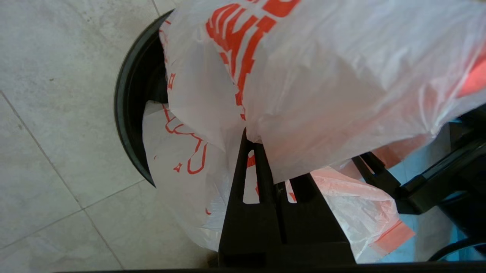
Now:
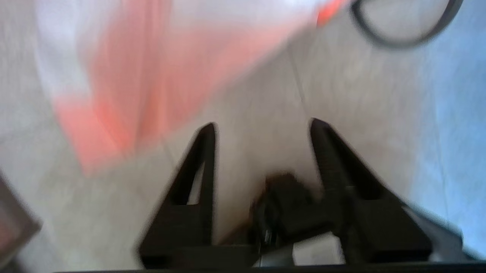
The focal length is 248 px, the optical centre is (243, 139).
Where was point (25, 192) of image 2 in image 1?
out of view
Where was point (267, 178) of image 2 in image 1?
[209, 258]
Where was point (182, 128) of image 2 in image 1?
[127, 234]
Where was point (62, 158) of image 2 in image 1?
out of view
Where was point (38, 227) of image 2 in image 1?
out of view
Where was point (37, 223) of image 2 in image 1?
out of view
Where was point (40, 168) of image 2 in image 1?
out of view
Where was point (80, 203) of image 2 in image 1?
out of view
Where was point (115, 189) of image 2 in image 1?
out of view
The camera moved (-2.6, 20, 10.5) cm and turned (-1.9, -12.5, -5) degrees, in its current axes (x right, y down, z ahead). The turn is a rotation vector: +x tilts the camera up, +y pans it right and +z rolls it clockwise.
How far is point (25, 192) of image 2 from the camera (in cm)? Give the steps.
Match in image 1: out of view, so can't triangulate
Depth by eye: about 49.0 cm
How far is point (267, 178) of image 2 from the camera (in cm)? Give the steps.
Match in image 1: (209, 258)
Lens distortion: small
Without the rotation = (209, 258) rotated by (1.9, 12.5, 5) degrees = (254, 246)
Shift in y = 246 - 178 = 68 px
Pixels from centre = 246 - 139 = 107 px
Depth = (focal length * move down - pixels from centre * move ahead) / shift = (248 * 20 - 107 * 10.5) / 68 = (4960 - 1123.5) / 68 = 3836.5 / 68 = 56.4 cm
